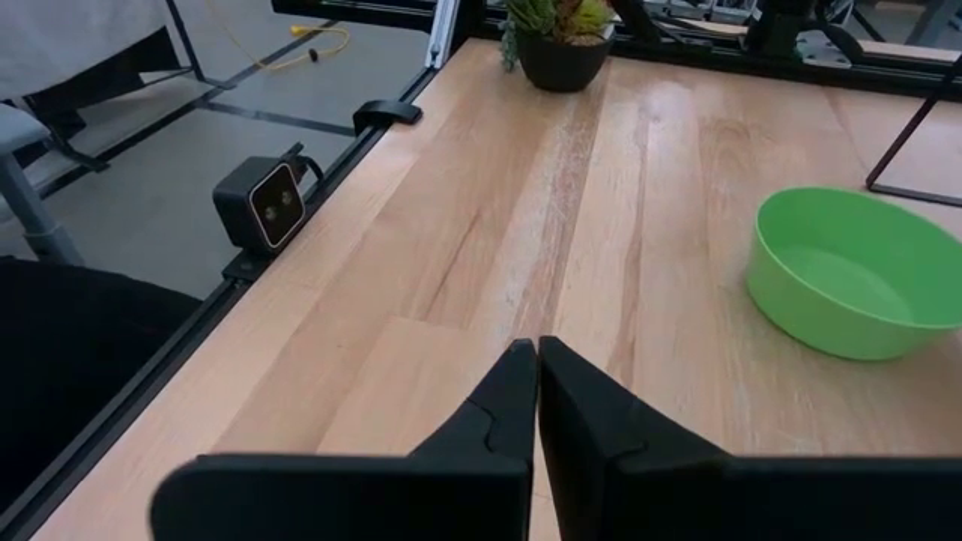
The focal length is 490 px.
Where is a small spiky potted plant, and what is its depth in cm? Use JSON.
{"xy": [559, 30], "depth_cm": 44.4}
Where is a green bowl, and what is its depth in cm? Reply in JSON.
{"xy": [857, 263], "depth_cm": 31.5}
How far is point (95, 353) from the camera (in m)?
0.313
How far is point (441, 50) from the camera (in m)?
0.525
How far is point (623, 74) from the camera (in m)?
0.528
